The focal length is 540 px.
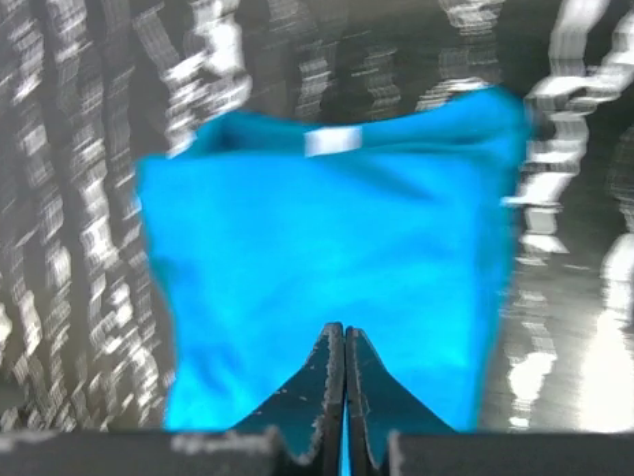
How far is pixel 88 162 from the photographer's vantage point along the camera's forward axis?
40.8cm

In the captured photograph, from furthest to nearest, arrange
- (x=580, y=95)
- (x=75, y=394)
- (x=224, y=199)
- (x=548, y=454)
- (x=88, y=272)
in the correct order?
(x=75, y=394), (x=88, y=272), (x=224, y=199), (x=580, y=95), (x=548, y=454)

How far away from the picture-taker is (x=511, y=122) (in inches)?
9.50

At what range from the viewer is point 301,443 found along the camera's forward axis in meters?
0.072

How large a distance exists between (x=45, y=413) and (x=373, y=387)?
0.513 metres

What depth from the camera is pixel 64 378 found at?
0.483 metres

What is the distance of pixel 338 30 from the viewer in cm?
28.5

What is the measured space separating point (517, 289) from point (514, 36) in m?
0.118

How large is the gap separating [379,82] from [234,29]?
98 millimetres

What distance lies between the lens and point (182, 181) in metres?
0.278

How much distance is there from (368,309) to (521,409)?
0.332ft

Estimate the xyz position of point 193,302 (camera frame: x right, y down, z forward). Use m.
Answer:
(-0.070, 0.037, 0.310)

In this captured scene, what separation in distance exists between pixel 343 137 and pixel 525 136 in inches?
3.66

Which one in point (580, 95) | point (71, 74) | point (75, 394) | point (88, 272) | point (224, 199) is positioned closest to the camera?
point (580, 95)

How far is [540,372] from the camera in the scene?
0.261 metres

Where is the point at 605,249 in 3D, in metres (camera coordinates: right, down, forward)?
(0.132, 0.005, 0.235)

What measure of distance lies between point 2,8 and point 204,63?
0.202 m

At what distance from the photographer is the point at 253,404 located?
289 mm

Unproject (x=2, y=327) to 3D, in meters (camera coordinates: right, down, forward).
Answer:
(-0.299, 0.086, 0.520)

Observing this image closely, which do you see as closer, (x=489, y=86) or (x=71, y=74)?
(x=489, y=86)

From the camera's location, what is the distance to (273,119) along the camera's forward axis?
31.6cm

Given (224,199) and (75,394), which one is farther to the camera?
(75,394)
